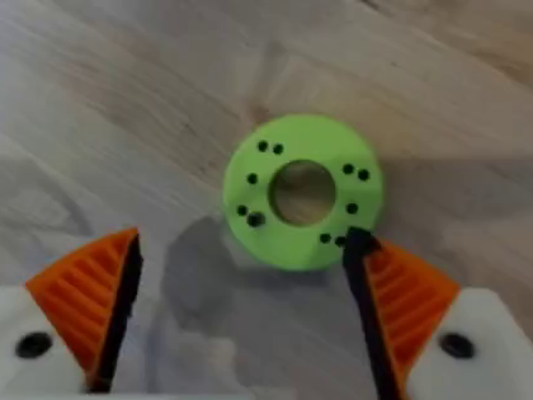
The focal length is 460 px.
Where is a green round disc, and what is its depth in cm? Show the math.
Pixel: (300, 137)
Edges: (243, 246), (358, 135)
Apparent size = sqrt((358 - 243)**2 + (246 - 135)**2) = 160 px
True size ~ 8.7 cm
Depth = focal length * true size / apparent size = 460 * 8.7 / 160 = 25.0 cm
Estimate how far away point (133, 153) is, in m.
0.291
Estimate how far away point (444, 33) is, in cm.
25.4
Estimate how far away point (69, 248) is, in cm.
30.2
